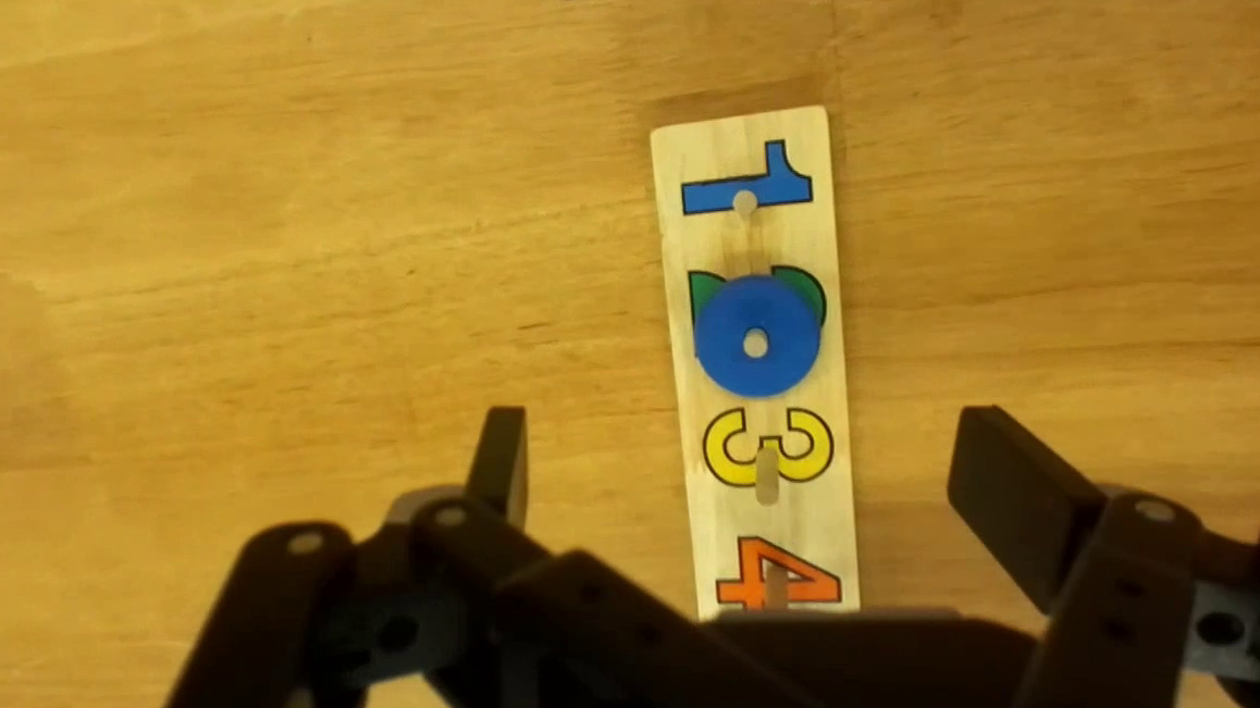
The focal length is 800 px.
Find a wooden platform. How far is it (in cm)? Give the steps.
Pixel: (699, 244)
Opposite edges: (674, 373), (844, 357)
Span in the image = sqrt((844 - 674)^2 + (373 - 357)^2) = 171 px
Actual span ≈ 5.5 cm
Distance = focal length * actual span / span in the image = 800 * 5.5 / 171 = 25.7 cm
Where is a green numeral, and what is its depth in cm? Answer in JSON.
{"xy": [804, 281], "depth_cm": 25.5}
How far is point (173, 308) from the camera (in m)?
0.311
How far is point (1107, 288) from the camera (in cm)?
24.4
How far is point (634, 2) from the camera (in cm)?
25.5
